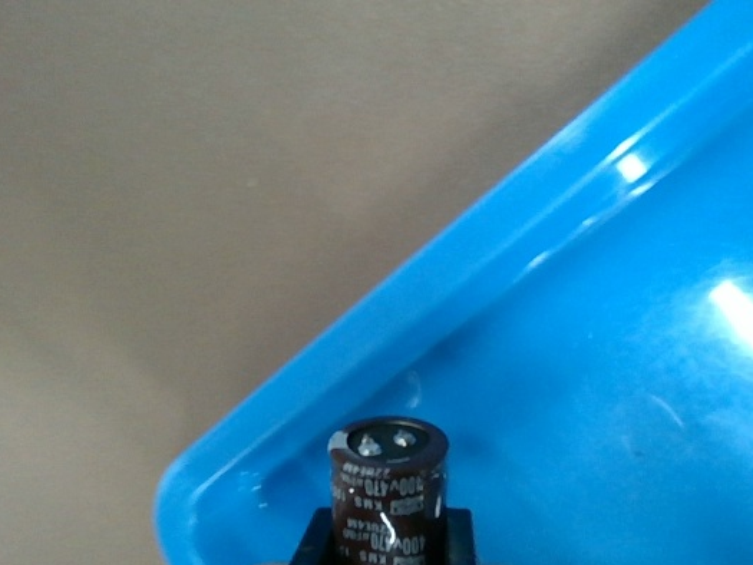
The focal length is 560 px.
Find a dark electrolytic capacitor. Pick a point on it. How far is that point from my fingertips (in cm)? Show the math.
Where the fingertips would meet: at (391, 560), depth ~ 16.4 cm
Dark electrolytic capacitor: at (387, 459), depth ~ 13.3 cm
Forward = object depth - fingertip depth = 13.3 - 16.4 = -3.1 cm
Right of the fingertips ~ 0.1 cm
Down from the fingertips ~ -3.6 cm
Straight-line distance = sqrt(forward**2 + right**2 + down**2) = sqrt((-3.1)**2 + 0.1**2 + (-3.6)**2) = 4.8 cm
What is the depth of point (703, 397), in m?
0.162
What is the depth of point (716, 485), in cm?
16.8
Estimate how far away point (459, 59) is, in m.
0.156
